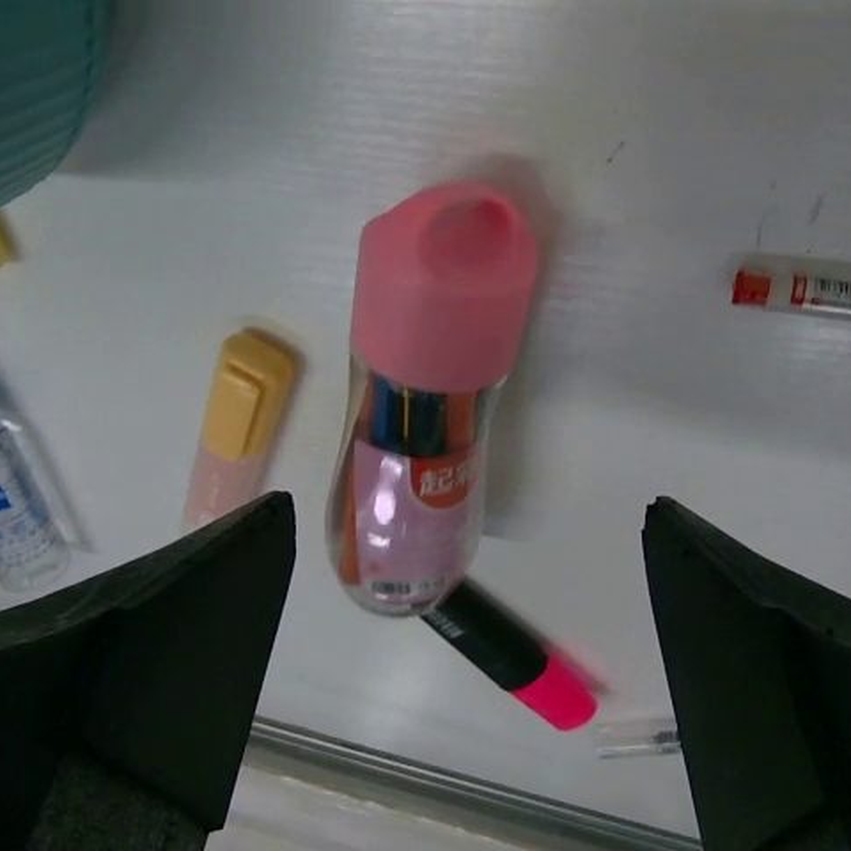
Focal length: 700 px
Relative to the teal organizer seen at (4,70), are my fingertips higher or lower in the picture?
Lower

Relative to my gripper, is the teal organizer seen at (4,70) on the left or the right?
Left

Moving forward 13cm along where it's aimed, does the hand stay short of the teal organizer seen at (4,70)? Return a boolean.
False

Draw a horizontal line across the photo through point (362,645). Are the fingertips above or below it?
Above

